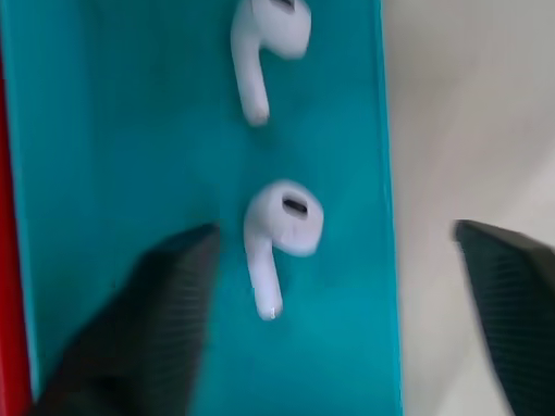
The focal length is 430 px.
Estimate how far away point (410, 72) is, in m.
0.139
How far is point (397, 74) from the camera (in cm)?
13.9
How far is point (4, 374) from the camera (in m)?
0.095
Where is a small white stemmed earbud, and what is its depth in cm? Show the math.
Position in the image: (284, 217)
Endpoints: (251, 281), (304, 189)
Span in the image = √((304 − 251)² + (281 − 189)²) = 106 px
True span ≈ 3.2 cm
Depth = focal length × true span / span in the image = 430 × 3.2 / 106 = 13.0 cm
